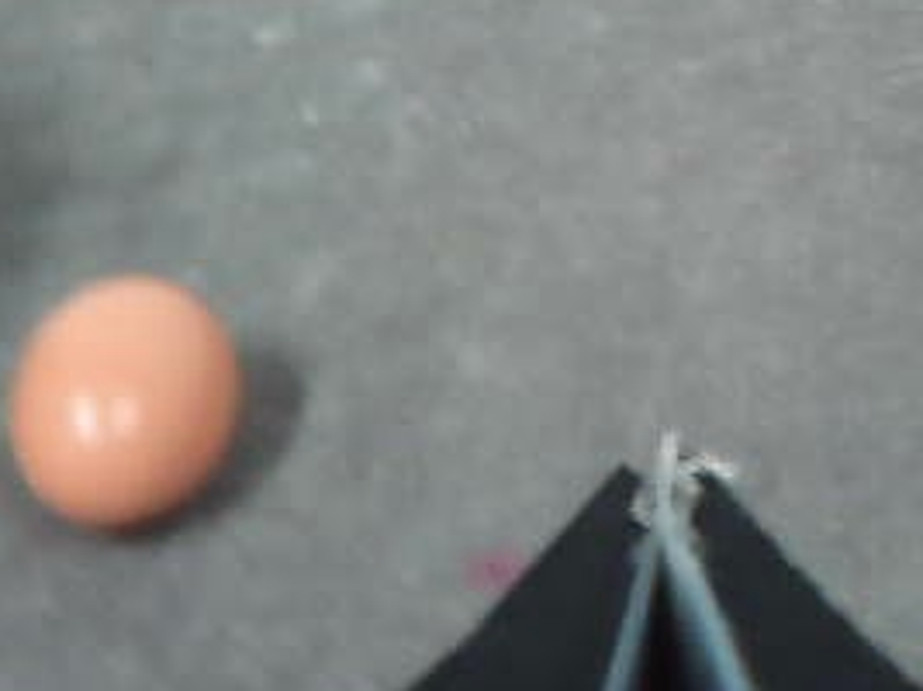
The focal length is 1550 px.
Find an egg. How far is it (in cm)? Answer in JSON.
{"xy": [126, 399], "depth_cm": 30.4}
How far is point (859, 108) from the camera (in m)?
0.425
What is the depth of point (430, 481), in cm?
32.0
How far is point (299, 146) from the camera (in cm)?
44.4
